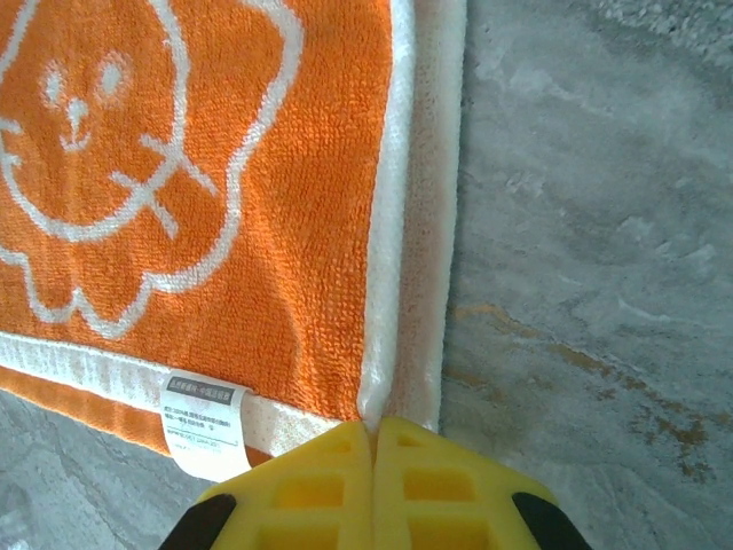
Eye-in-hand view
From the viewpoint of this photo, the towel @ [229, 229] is 12.3 cm away.
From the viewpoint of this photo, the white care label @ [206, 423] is 12.0 cm away.
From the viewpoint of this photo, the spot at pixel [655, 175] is 8.3 cm away.
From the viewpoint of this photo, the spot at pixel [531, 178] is 9.3 cm away.
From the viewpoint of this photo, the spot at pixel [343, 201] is 10.6 cm away.
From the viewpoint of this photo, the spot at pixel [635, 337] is 8.6 cm away.
